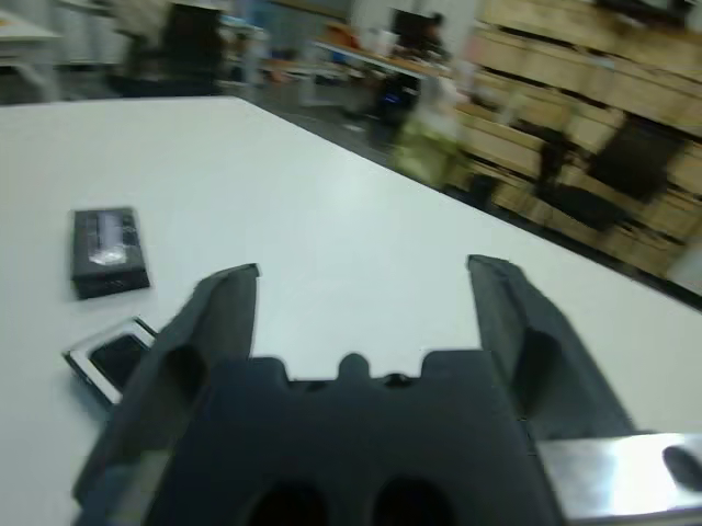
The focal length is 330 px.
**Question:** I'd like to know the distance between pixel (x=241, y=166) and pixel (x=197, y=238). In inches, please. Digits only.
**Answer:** 8.6

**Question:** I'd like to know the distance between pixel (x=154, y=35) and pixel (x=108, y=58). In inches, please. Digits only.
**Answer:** 41.7

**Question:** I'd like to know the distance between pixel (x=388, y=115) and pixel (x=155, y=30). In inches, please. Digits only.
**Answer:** 103.9

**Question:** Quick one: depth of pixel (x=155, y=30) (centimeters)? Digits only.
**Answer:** 157.0

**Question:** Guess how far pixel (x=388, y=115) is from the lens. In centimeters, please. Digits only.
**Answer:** 375.0

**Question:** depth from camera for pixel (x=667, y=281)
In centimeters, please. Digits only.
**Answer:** 205.1

